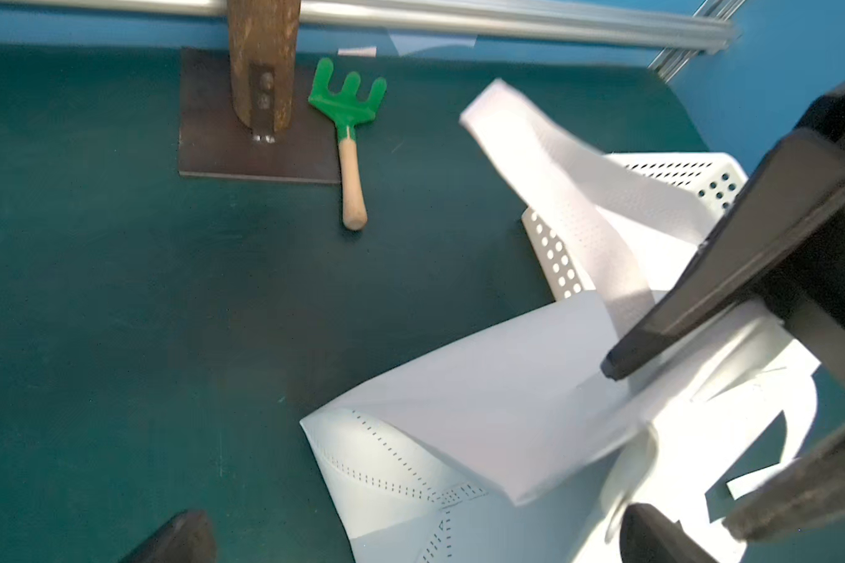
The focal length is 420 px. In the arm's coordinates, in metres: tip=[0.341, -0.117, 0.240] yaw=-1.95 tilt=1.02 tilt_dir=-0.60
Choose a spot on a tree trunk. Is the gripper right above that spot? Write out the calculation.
Tree trunk: pixel (263, 1)
Spot straight below the gripper: (309, 516)
Gap right in the picture ≈ -0.080 m
Gap up in the picture ≈ 0.282 m
Picture right, in the arm's axes = (cos(yaw), sin(yaw)) = (cos(-1.95), sin(-1.95)) = (-0.370, -0.929)
Picture up, in the arm's axes = (-sin(yaw), cos(yaw)) = (0.929, -0.370)
Move = gap right × picture right + gap up × picture up = -0.080 × (-0.370, -0.929) + 0.282 × (0.929, -0.370) = (0.292, -0.030) m
Target = tip + move = (0.341, -0.117) + (0.292, -0.030) = (0.633, -0.147) m
Distance to move = √(0.292² + (-0.030)²) = 0.294 m
Lined up (within 0.02 m)? 0.294 ≥ 0.02, so no
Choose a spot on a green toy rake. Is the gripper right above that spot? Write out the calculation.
Green toy rake: pixel (346, 109)
Spot straight below the gripper: (309, 516)
Gap right in the picture ≈ -0.008 m (measured in the arm's xy plane; from this camera angle, the point appears right of the landing spot)
Gap up in the picture ≈ 0.325 m
Picture right, in the arm's axes = (cos(yaw), sin(yaw)) = (cos(-1.95), sin(-1.95)) = (-0.370, -0.929)
Picture up, in the arm's axes = (-sin(yaw), cos(yaw)) = (0.929, -0.370)
Move = gap right × picture right + gap up × picture up = -0.008 × (-0.370, -0.929) + 0.325 × (0.929, -0.370) = (0.305, -0.113) m
Target = tip + move = (0.341, -0.117) + (0.305, -0.113) = (0.646, -0.230) m
Distance to move = √(0.305² + (-0.113)²) = 0.325 m
Lined up (within 0.02 m)? 0.325 ≥ 0.02, so no
